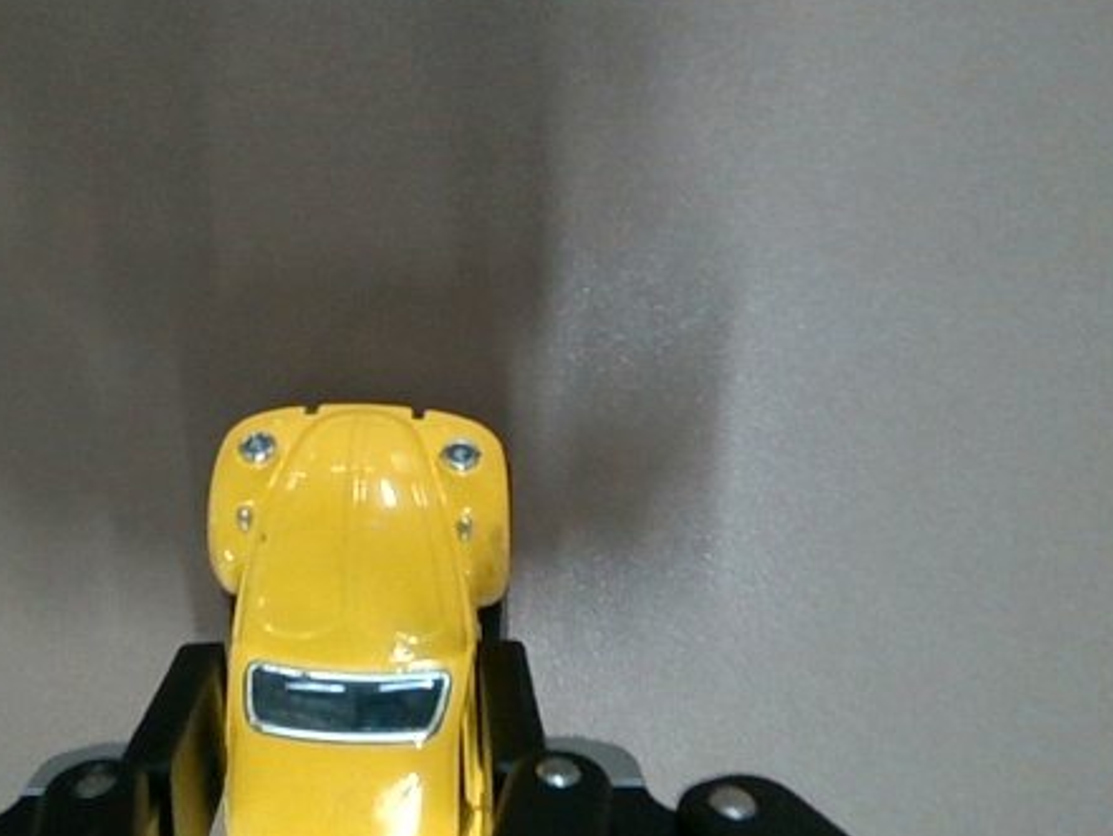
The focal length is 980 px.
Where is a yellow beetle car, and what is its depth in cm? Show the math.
Pixel: (357, 516)
Edges: (230, 669), (473, 669)
Apparent size = 473 - 230 = 243 px
Actual size ≈ 3.3 cm
Distance = focal length · actual size / apparent size = 980 · 3.3 / 243 = 13.3 cm
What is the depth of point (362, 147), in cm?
15.2
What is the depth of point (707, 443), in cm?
15.7
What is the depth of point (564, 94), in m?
0.15
